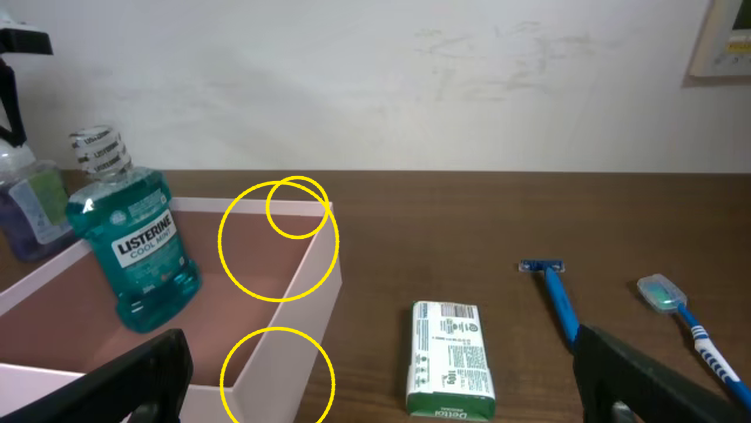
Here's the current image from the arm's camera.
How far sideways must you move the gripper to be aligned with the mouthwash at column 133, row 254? Left by 7.5 in.
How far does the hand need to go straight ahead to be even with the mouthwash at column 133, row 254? 7.3 in.
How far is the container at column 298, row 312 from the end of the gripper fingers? 7.0 in.
